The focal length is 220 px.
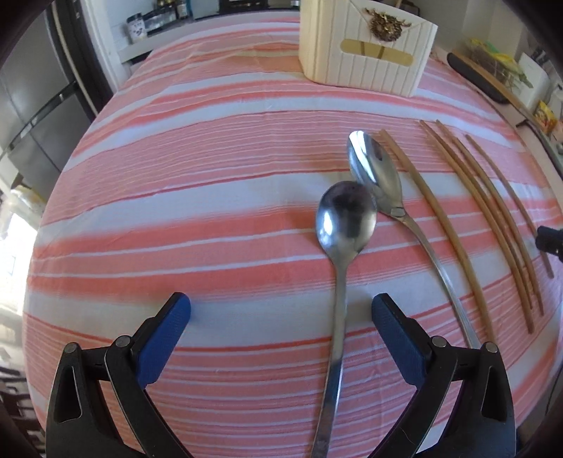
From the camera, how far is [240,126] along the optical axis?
172 millimetres

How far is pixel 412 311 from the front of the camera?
0.103 metres

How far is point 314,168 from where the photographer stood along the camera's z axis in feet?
0.489

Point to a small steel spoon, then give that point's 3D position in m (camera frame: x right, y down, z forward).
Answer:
[347,218], at (0.036, -0.008, 0.114)

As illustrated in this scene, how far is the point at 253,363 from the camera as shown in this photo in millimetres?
95

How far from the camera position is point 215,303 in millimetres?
109

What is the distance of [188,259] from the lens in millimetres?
120

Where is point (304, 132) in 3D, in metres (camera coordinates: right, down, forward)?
(0.021, -0.084, 0.167)

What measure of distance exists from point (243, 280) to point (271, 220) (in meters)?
0.040

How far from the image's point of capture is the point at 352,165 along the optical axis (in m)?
0.131

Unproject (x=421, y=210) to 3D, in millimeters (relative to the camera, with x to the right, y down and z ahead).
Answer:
(103, -16, 133)

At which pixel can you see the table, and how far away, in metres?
(258, 141), 0.162 metres

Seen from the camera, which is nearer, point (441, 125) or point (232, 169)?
point (232, 169)

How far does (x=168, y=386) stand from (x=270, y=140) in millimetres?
184

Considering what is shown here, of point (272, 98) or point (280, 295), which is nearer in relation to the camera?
point (280, 295)

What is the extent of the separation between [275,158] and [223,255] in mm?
80

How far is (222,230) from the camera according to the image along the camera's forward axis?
0.420 feet

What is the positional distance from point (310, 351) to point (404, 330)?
4.8 centimetres

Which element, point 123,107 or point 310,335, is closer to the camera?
point 310,335

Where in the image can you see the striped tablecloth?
(175, 197)

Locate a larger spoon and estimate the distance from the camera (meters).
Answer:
(374, 169), 0.127 meters
